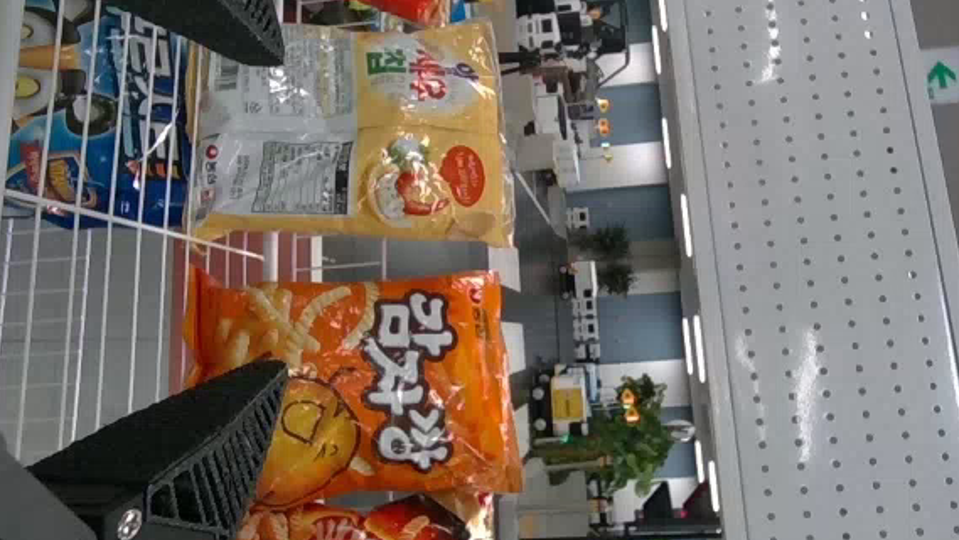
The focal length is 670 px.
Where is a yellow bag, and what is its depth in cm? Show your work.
Position in the image: (356, 139)
Edges: (196, 134), (501, 134)
Span in the image = 501 − 196 = 305 px
Actual span ≈ 21.3 cm
Depth = focal length × actual span ÷ span in the image = 670 × 21.3 ÷ 305 = 46.8 cm
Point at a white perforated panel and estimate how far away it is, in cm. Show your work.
Position in the image: (818, 215)
Edges: (695, 249), (949, 213)
Span in the image = √((949 − 695)² + (249 − 213)²) = 257 px
Actual span ≈ 18.8 cm
Depth = focal length × actual span ÷ span in the image = 670 × 18.8 ÷ 257 = 49.0 cm
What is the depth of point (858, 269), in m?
0.49
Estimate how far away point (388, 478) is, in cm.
44.3
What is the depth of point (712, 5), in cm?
53.8
